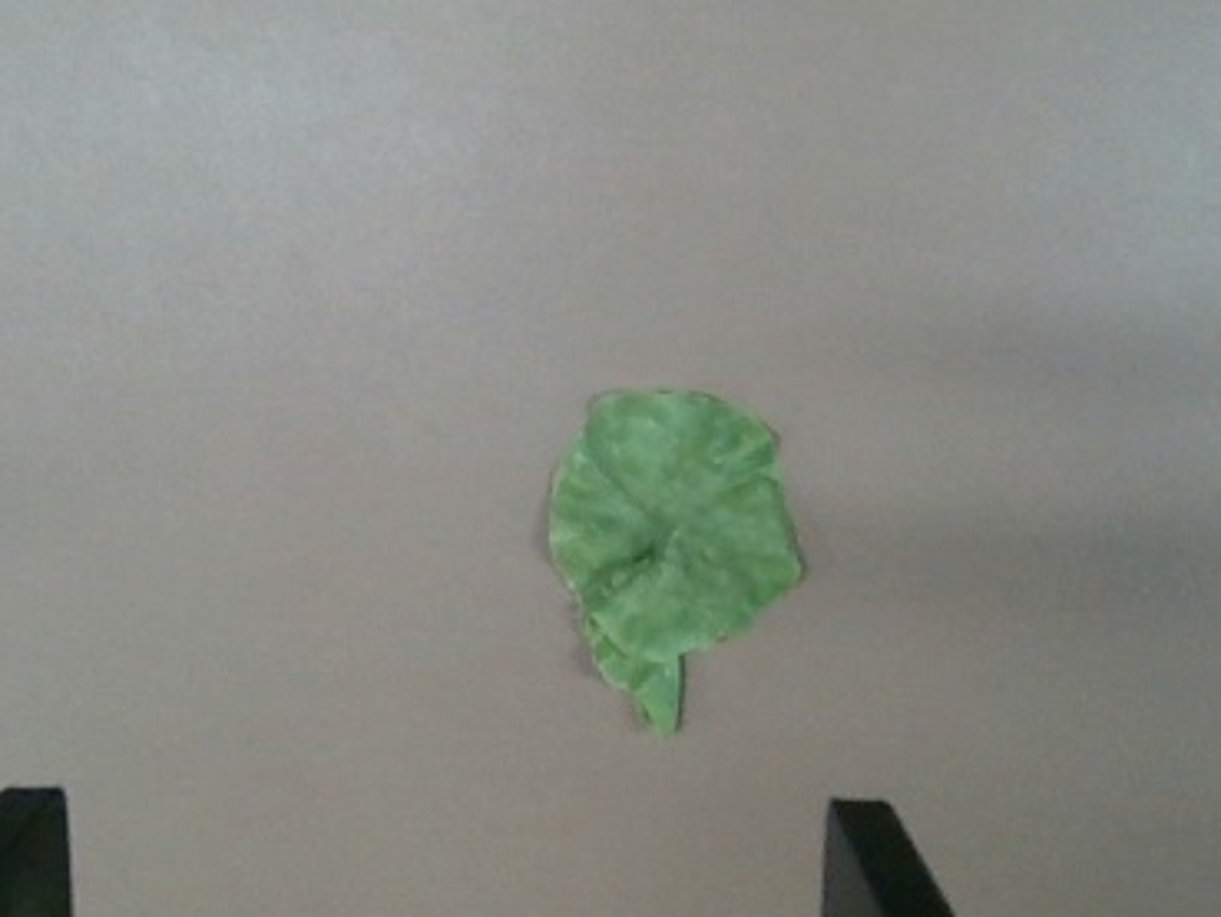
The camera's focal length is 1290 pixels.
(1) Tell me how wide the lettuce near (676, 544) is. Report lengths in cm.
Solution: 10.7 cm
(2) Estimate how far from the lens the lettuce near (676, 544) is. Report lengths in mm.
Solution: Somewhere near 550 mm.
